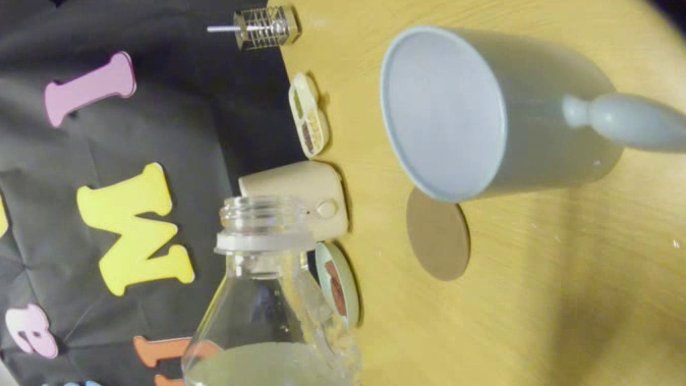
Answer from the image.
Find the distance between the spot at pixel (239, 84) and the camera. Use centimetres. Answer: 71.8 centimetres
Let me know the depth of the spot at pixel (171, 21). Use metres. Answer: 0.652 metres
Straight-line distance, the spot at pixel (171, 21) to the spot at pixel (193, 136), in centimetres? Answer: 38.6 centimetres
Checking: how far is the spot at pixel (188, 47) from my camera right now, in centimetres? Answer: 67.6 centimetres
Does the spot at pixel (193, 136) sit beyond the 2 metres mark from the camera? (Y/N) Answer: N
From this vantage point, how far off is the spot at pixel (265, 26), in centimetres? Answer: 48.8 centimetres
